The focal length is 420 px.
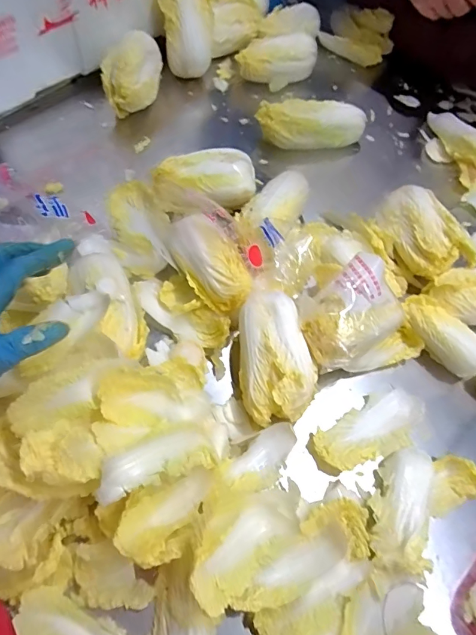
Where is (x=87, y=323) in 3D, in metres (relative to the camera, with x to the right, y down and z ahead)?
(-0.149, 0.006, 0.409)

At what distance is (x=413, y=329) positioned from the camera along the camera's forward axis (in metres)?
0.507

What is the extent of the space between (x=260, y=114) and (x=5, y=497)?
587 millimetres

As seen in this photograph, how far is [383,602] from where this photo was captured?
38.6 centimetres

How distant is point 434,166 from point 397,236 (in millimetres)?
229

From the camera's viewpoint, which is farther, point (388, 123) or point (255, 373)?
point (388, 123)

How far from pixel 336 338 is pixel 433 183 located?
402 mm

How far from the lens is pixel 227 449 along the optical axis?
1.381 ft

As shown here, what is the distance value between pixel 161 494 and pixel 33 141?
1.928 ft

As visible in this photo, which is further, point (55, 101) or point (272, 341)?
point (55, 101)

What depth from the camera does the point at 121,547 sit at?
34.2 cm

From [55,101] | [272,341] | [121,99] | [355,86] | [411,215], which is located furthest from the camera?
[355,86]

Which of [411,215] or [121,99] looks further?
[121,99]

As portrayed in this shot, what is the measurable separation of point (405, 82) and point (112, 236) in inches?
25.31

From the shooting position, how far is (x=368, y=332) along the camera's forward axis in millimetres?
445

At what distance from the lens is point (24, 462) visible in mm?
344

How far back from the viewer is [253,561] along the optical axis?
15.07 inches

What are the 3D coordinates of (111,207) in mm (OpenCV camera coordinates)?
(-171, -148, 560)

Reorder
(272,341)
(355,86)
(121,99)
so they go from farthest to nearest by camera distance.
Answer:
(355,86) → (121,99) → (272,341)

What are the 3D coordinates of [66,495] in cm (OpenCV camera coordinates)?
(-14.7, 15.1, 35.3)

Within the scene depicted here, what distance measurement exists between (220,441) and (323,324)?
0.518ft

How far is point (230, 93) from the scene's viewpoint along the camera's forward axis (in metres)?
0.756

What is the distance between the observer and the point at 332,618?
0.362 m
